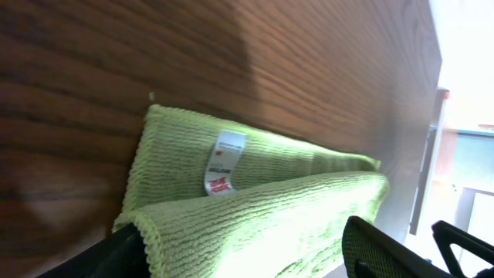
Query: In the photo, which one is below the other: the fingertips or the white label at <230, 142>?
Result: In the photo, the fingertips are below the white label at <230, 142>.
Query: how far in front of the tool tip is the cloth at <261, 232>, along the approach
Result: The along-axis distance from the fingertips to the cloth at <261, 232> works out to 2.2 cm.
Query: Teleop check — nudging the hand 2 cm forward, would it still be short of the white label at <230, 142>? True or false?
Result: True
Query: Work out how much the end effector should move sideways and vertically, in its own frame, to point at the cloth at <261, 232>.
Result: The alignment correction needed for the cloth at <261, 232> in the gripper frame is 0.7 cm to the right and 2.5 cm down.
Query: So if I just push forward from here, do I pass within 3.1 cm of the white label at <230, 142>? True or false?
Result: True
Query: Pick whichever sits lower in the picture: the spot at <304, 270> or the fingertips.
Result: The spot at <304, 270> is lower in the picture.
